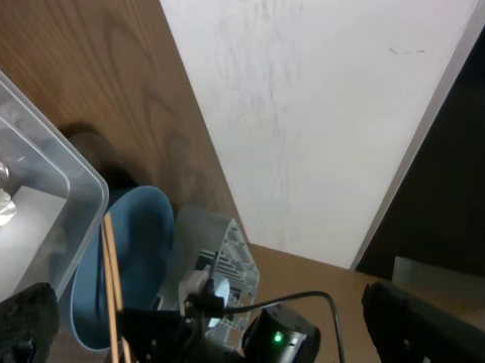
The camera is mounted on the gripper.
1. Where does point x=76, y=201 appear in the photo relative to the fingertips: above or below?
above
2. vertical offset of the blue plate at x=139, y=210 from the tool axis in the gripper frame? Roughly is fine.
16 centimeters down
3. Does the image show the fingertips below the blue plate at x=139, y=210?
yes
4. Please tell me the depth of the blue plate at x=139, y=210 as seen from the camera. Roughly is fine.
about 45 centimeters
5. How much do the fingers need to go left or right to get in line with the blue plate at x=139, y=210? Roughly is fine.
9 centimeters left
